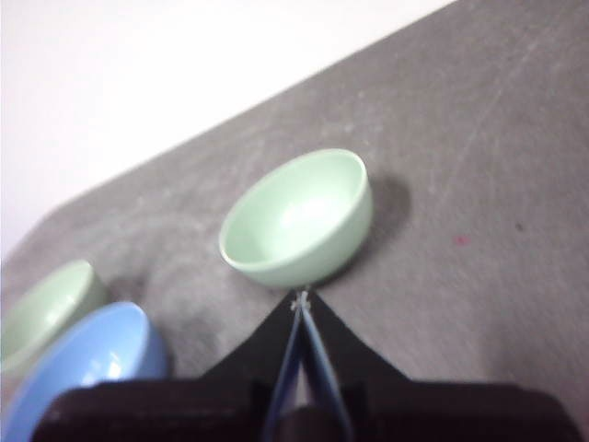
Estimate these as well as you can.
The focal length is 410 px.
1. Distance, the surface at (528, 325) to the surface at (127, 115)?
783 mm
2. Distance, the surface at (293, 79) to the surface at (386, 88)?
228 mm
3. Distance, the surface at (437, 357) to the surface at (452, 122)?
257 mm
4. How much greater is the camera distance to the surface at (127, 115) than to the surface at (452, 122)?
392 mm
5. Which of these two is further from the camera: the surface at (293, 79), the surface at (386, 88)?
the surface at (293, 79)
